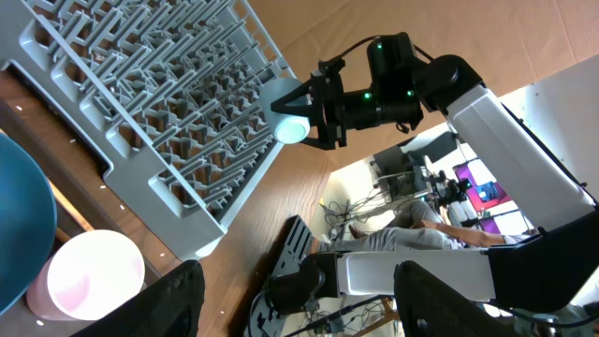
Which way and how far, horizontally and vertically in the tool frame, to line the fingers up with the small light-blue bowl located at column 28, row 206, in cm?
It's 25.9 cm to the left and 8.6 cm down in the gripper's frame.
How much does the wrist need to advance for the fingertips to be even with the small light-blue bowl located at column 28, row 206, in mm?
Around 170 mm to go.
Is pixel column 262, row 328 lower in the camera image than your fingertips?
Yes.
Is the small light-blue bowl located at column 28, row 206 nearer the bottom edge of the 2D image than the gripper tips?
No.
